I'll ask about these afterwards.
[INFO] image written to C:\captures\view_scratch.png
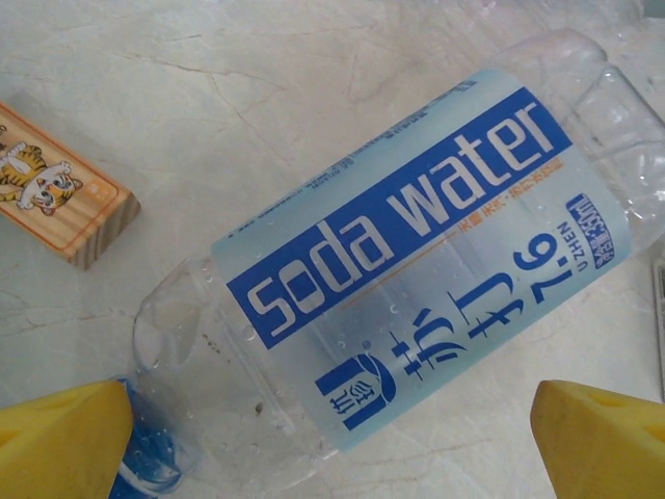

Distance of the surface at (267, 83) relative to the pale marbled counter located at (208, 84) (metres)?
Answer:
0.024 m.
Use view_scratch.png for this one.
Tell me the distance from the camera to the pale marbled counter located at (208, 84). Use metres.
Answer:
0.164 m.
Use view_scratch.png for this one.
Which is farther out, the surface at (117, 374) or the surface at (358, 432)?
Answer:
The surface at (117, 374).
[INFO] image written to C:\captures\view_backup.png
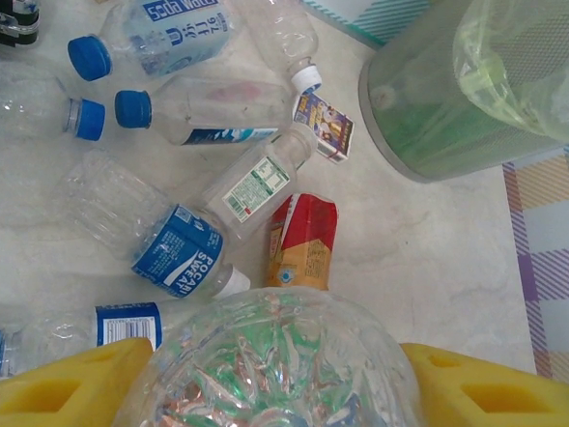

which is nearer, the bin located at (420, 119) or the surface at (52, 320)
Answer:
The surface at (52, 320).
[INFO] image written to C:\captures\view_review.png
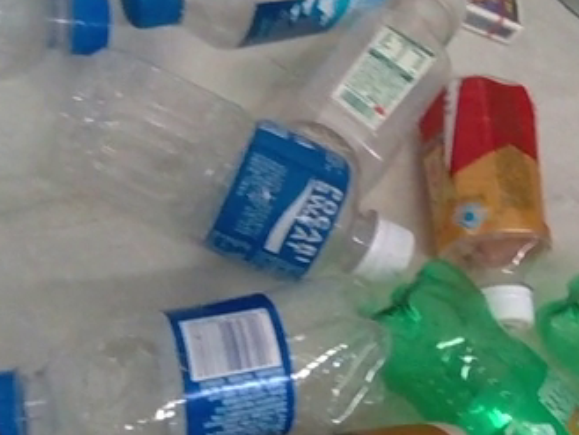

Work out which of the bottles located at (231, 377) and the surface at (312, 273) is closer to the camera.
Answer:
The bottles located at (231, 377).
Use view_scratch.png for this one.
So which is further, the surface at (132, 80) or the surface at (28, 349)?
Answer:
The surface at (132, 80).
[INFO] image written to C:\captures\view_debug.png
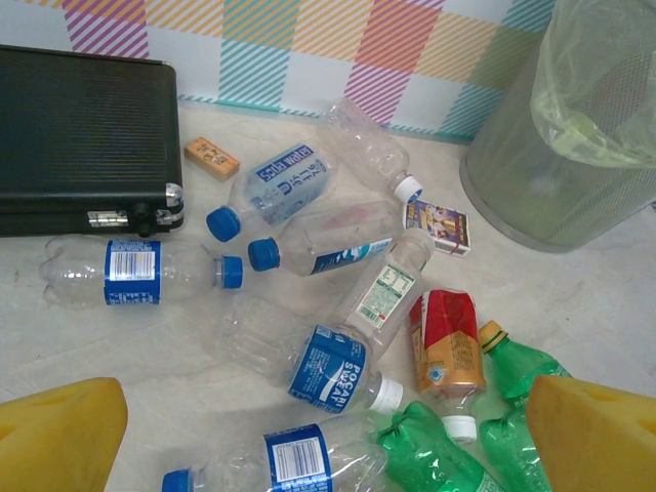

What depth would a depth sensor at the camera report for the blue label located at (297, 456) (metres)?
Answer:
0.276 m.
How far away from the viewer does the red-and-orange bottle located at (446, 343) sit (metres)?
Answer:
0.359 m.
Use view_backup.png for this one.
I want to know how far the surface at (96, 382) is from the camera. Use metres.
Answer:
0.067 m.
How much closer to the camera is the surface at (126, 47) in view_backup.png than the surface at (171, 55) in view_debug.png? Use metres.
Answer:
0.199 m.
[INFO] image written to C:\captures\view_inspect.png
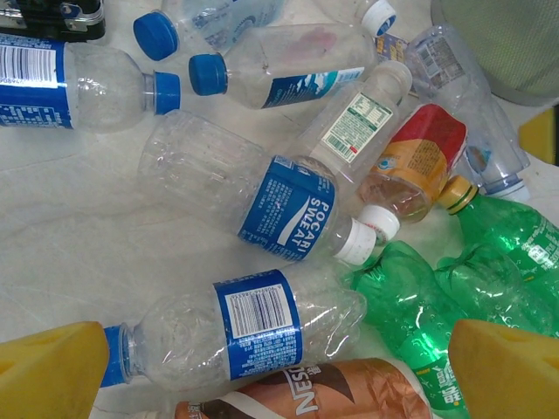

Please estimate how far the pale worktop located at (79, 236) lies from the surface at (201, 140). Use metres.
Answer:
0.105 m.
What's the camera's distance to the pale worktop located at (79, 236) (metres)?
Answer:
0.226 m.
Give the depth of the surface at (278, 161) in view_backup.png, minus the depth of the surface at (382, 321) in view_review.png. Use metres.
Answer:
0.049 m.
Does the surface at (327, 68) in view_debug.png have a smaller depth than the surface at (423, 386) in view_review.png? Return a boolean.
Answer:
False
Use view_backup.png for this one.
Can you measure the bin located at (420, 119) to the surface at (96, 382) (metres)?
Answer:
0.467 m.
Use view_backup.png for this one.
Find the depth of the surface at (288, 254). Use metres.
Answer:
0.343 m.
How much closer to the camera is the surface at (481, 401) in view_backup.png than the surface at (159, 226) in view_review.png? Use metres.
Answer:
0.256 m.
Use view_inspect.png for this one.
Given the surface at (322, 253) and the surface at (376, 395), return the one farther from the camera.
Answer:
The surface at (322, 253).
